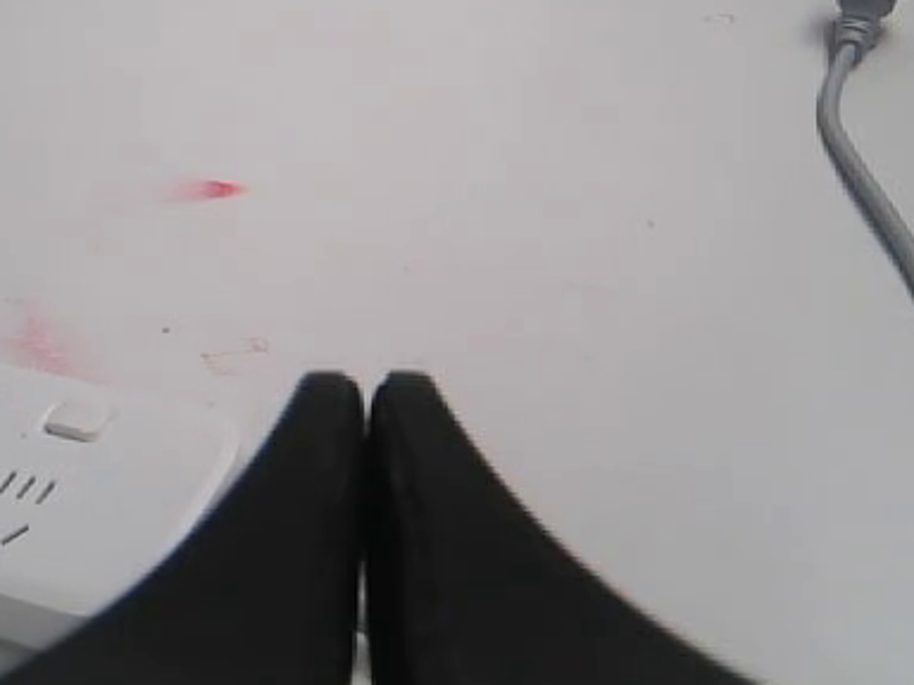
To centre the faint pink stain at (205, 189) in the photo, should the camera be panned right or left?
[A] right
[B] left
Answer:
B
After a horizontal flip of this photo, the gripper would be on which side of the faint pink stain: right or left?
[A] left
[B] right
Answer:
A
